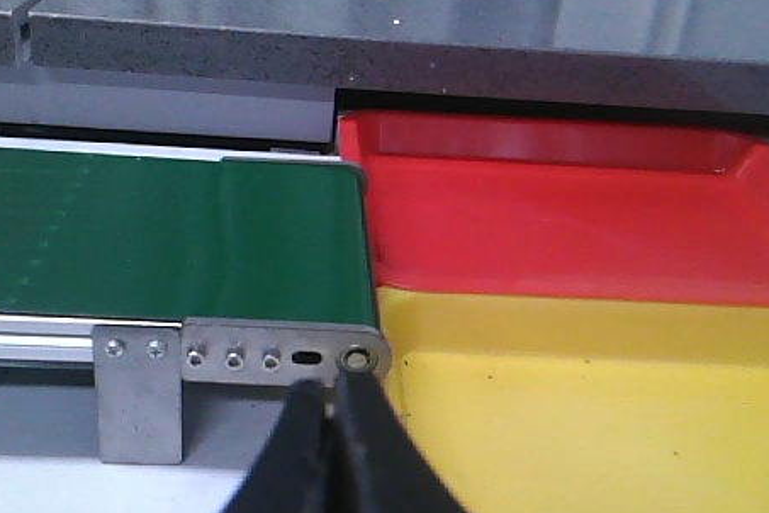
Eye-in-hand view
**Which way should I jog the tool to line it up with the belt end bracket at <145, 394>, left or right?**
Should be left.

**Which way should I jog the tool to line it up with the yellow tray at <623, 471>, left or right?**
Should be right.

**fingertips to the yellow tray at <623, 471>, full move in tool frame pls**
Shift 4.7 inches right, 6.2 inches down and 7.8 inches forward.

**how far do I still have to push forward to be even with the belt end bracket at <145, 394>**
7.3 inches in the pointing direction.

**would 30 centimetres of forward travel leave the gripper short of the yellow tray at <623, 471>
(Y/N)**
N

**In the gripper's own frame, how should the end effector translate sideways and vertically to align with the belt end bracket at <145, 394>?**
Shift 3.0 inches left and 4.4 inches down.

